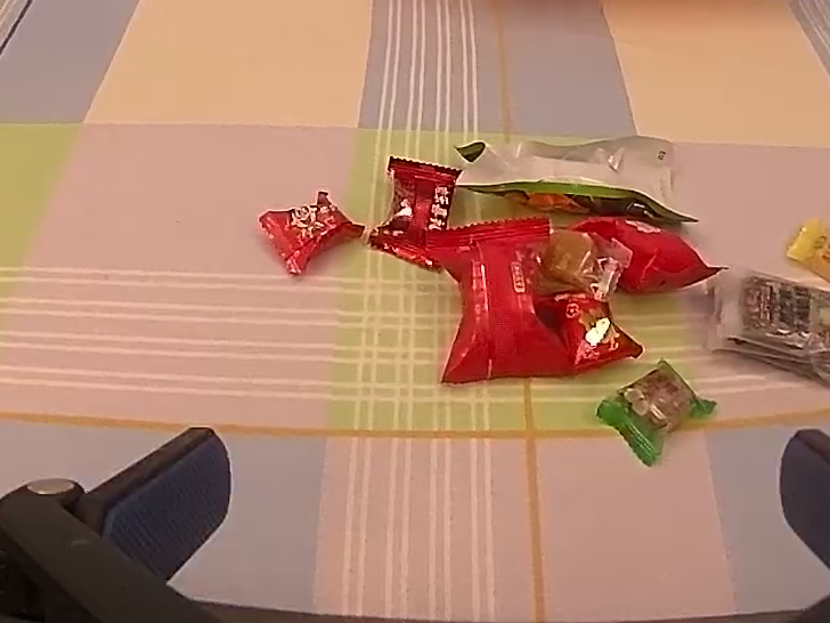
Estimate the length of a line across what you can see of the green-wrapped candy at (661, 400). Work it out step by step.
Real size: about 3.4 cm
Edges: (622, 437), (685, 380)
Apparent size = sqrt((685 - 622)^2 + (437 - 380)^2) = 85 px
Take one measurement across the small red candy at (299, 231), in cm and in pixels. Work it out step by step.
Real size: about 3.4 cm
Edges: (273, 249), (338, 207)
Apparent size = sqrt((338 - 273)^2 + (249 - 207)^2) = 77 px
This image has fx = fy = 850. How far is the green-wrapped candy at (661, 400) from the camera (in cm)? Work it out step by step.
Distance from the camera = focal length * real size / apparent size = 850 * 3.4 / 85 = 34.0 cm
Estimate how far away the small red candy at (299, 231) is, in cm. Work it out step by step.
Distance from the camera = focal length * real size / apparent size = 850 * 3.4 / 77 = 37.5 cm
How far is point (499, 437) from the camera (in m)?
0.32
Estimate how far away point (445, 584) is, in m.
0.28
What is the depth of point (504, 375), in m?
0.33
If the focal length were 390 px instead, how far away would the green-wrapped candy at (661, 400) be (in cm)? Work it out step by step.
Distance from the camera = focal length * real size / apparent size = 390 * 3.4 / 85 = 15.6 cm
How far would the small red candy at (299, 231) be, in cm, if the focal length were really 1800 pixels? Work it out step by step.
Distance from the camera = focal length * real size / apparent size = 1800 * 3.4 / 77 = 79.5 cm
